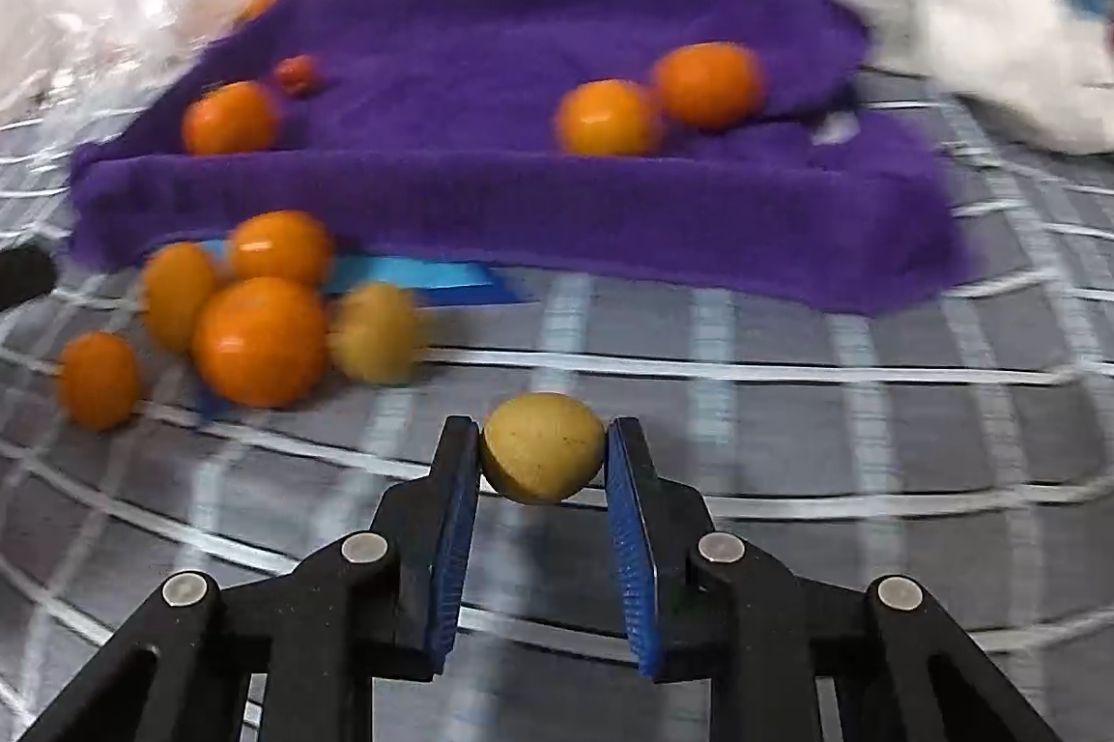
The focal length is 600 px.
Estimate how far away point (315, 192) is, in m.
0.187
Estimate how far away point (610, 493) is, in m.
0.105
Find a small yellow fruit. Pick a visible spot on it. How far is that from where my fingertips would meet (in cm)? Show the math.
Where the fingertips would meet: pixel (546, 447), depth ~ 12.9 cm
Small yellow fruit: pixel (543, 445), depth ~ 10.5 cm
Ahead = object depth - fingertip depth = 10.5 - 12.9 = -2.4 cm
Right of the fingertips ~ -0.1 cm
Down from the fingertips ~ -0.7 cm
Straight-line distance = sqrt(ahead**2 + right**2 + down**2) = sqrt((-2.4)**2 + (-0.1)**2 + (-0.7)**2) = 2.5 cm
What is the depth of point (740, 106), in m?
0.213
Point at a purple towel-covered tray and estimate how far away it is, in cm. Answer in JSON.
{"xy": [512, 207], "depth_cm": 17.7}
